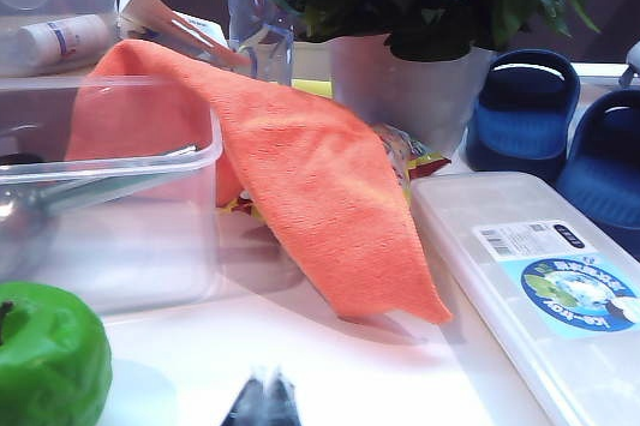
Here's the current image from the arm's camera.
**Question:** Where does the green apple at pixel x=13, y=372 sit, left or right, with respect to the gripper?
**Answer:** left

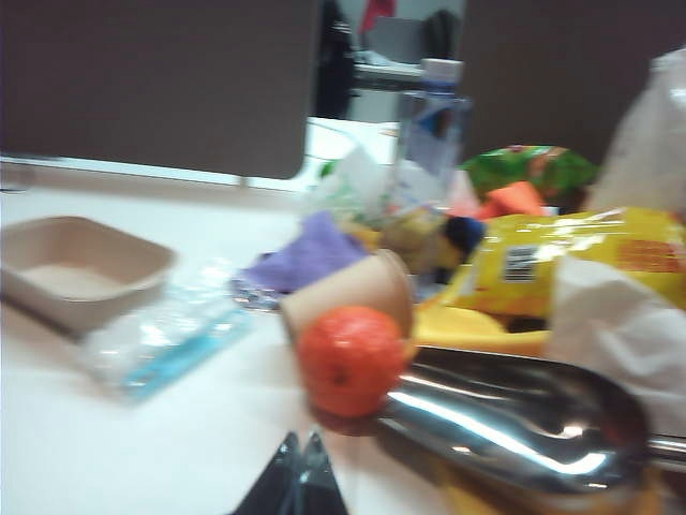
**Question:** Where does the black barcode at pixel x=520, y=263 sit, left or right, with respect to the gripper?
**Answer:** right

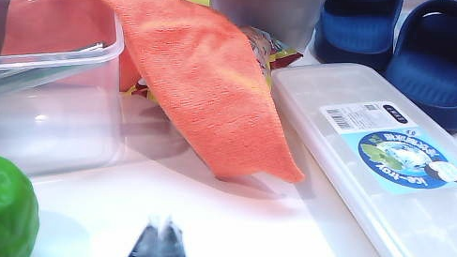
**Question:** Where does the box at pixel x=74, y=120 sit, left or right, with respect to the gripper?
**Answer:** left

